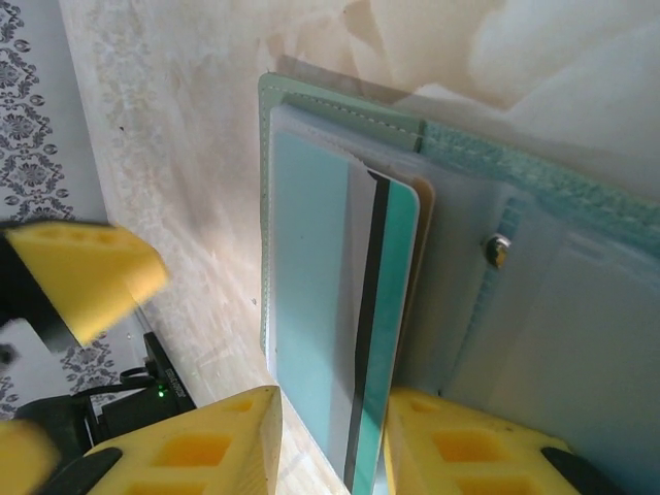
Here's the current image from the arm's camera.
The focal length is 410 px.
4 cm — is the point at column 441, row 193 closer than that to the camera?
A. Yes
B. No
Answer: B. No
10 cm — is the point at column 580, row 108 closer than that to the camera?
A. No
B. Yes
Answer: B. Yes
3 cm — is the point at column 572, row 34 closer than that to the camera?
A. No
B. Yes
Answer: A. No
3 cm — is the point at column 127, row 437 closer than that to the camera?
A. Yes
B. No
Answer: B. No
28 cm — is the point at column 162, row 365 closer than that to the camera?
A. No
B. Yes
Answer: A. No
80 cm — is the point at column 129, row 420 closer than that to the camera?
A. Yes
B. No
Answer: A. Yes
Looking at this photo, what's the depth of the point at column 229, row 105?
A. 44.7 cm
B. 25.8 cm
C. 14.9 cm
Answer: C. 14.9 cm
